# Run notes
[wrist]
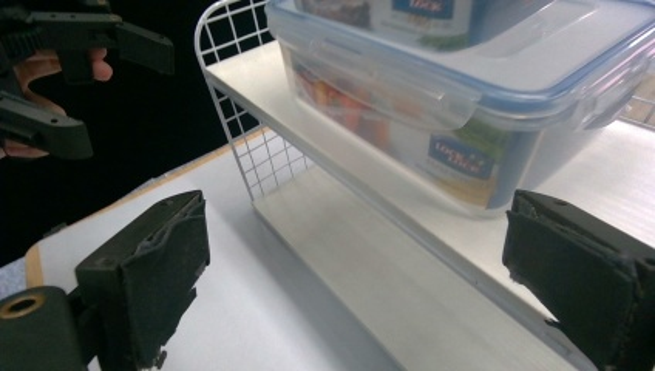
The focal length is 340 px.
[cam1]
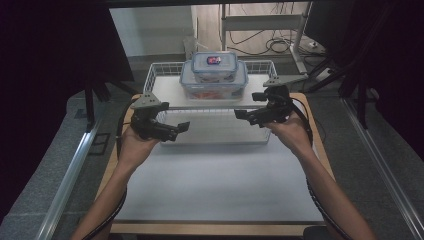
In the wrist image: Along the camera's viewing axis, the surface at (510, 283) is 13.5 centimetres out.
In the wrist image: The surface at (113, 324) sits 6.1 centimetres from the camera.
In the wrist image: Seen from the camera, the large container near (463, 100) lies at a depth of 12.4 centimetres.
